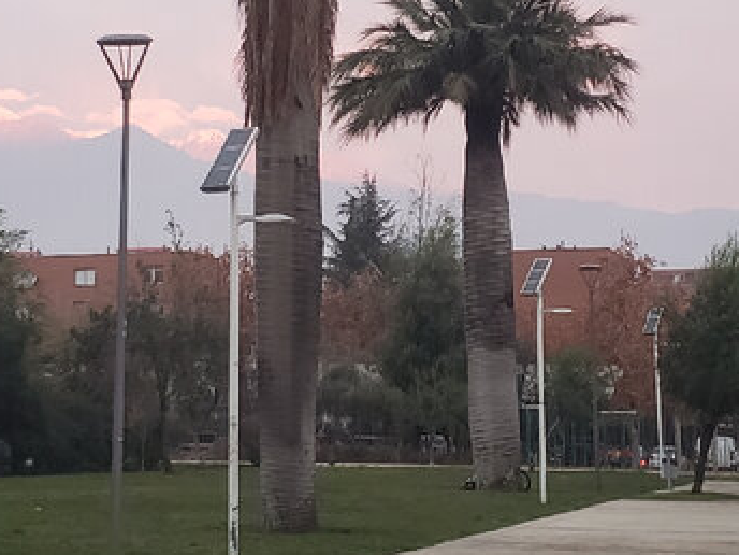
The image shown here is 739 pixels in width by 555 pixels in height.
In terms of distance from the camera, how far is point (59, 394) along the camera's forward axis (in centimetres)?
5539

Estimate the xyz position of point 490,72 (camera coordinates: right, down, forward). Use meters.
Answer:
(2.84, -4.82, 43.08)

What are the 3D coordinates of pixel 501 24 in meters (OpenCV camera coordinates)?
(3.10, -5.96, 43.24)

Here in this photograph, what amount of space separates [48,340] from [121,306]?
154 feet

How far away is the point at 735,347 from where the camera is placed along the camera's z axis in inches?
2032

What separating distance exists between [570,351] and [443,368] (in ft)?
51.3

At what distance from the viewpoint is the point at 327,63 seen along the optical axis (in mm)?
26150

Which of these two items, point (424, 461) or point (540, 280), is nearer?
point (540, 280)

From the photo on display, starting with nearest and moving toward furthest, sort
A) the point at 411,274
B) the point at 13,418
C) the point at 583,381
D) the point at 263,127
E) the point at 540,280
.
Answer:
the point at 263,127, the point at 540,280, the point at 13,418, the point at 411,274, the point at 583,381

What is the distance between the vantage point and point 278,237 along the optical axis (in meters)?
25.8

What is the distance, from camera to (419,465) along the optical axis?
72132 millimetres

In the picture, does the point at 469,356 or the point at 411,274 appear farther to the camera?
the point at 411,274

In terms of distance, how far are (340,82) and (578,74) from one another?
5610 mm

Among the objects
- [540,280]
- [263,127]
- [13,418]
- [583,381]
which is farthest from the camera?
[583,381]

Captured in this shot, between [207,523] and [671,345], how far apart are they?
2696 centimetres

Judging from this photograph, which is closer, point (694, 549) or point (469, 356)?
point (694, 549)

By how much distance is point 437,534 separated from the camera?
27980 millimetres

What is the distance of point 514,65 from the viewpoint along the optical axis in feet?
140

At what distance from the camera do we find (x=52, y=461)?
5388cm

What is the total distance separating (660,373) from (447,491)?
1135 centimetres

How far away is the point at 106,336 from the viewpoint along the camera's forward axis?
57.6 m

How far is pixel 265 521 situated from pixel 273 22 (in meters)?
7.17

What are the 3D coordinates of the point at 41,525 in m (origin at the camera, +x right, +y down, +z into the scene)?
(-4.74, 3.57, 26.70)
